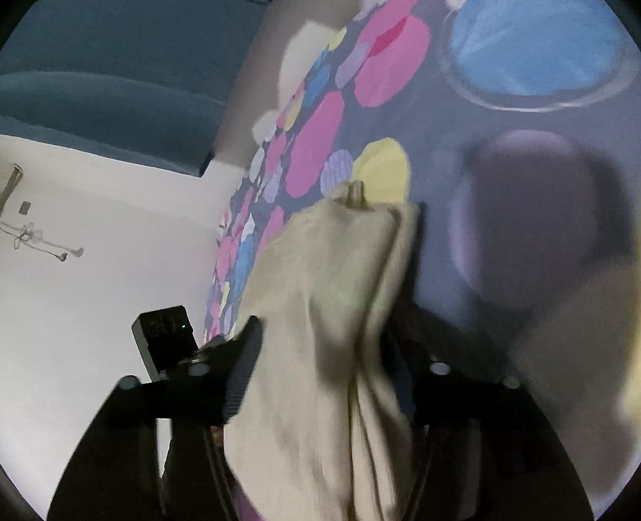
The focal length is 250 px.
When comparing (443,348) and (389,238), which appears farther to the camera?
(389,238)

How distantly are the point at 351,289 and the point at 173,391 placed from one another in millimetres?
95

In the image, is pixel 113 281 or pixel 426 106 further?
pixel 113 281

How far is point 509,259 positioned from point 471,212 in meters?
0.03

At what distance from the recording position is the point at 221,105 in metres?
0.48

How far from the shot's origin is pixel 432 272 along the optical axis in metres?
0.13

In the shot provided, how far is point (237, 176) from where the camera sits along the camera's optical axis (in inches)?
34.30

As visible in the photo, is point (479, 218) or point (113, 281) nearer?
point (479, 218)

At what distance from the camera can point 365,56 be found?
0.795 feet

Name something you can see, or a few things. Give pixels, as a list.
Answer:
- garment (329, 287)
- dotted bedspread (527, 114)

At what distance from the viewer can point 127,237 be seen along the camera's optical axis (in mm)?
1027

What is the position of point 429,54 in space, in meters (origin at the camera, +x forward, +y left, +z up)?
(0.145, -0.091, 0.171)

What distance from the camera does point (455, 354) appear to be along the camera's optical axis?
0.10 m

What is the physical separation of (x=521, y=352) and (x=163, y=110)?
0.73 m

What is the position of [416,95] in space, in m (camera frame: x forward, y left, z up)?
(0.158, -0.075, 0.128)

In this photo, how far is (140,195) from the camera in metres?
0.96

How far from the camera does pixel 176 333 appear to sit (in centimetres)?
21.0

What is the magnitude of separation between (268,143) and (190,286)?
2.770 feet
